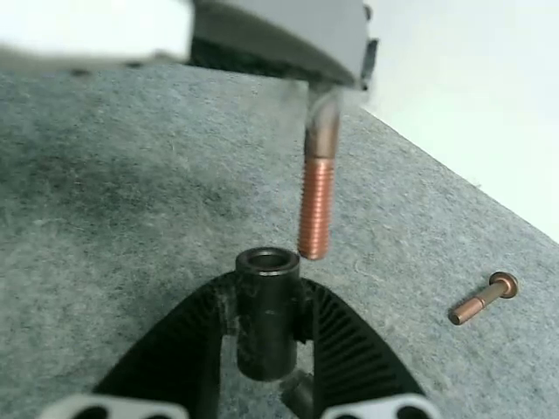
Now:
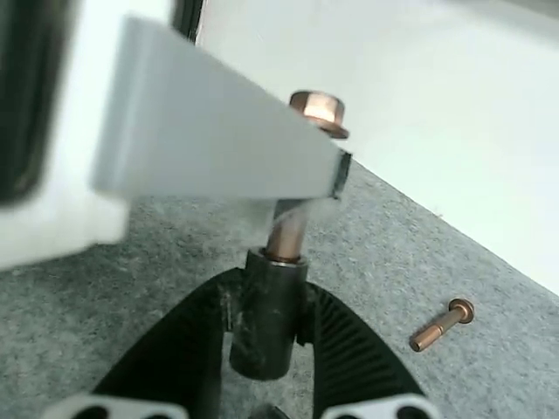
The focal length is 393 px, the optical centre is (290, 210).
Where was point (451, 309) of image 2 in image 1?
[491, 283]
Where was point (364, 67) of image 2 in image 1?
[404, 24]
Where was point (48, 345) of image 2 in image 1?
[72, 297]
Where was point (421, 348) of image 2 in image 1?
[461, 321]
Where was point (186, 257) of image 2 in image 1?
[214, 215]
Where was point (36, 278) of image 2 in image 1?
[59, 229]
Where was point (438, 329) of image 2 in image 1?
[479, 302]
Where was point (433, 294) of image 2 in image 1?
[472, 266]
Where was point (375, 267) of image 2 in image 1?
[411, 236]
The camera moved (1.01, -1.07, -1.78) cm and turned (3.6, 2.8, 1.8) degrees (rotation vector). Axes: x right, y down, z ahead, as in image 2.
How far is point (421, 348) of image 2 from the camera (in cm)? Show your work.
Same point in image 1: (461, 321)
Lens distortion: small
Without the rotation = (461, 321) rotated by (-3.6, -2.8, -1.8) degrees = (445, 340)
Parallax in x = 445 - 421 = 24 px
Pixels from centre = 445 - 290 = 155 px
Depth = (focal length * move right - pixels from centre * move ahead) / parallax = (393 * 1.01 - 155 * (-1.78)) / 24 = (396.93 - (-275.9)) / 24 = 672.83 / 24 = 28.0 cm
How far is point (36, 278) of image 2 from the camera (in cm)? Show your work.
Same point in image 1: (59, 229)
Lens distortion: small
Without the rotation = (59, 229) rotated by (-3.6, -2.8, -1.8) degrees = (32, 263)
Parallax in y = 263 - 278 = -15 px
Pixels from centre = 263 - 210 = 53 px
Depth = (focal length * move down - pixels from centre * move ahead) / parallax = (393 * (-1.07) - 53 * (-1.78)) / (-15) = (-420.51 - (-94.34)) / (-15) = -326.17 / (-15) = 21.7 cm
